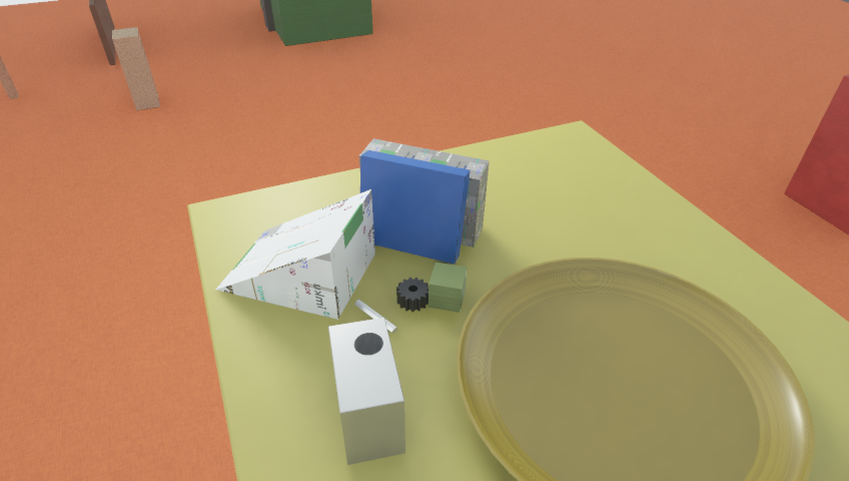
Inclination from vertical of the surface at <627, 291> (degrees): 61
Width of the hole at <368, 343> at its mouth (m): 0.02
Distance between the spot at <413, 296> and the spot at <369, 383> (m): 0.15
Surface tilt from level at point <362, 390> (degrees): 0
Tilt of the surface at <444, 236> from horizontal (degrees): 78
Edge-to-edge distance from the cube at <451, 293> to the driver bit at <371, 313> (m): 0.04
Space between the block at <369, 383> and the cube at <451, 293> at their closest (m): 0.08
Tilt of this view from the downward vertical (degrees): 50
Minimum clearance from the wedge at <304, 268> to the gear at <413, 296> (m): 0.04
